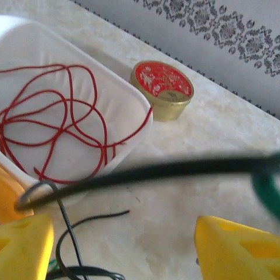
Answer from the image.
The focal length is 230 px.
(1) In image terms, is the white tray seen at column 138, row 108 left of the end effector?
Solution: No
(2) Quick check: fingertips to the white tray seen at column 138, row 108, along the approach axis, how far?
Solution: 18.5 centimeters
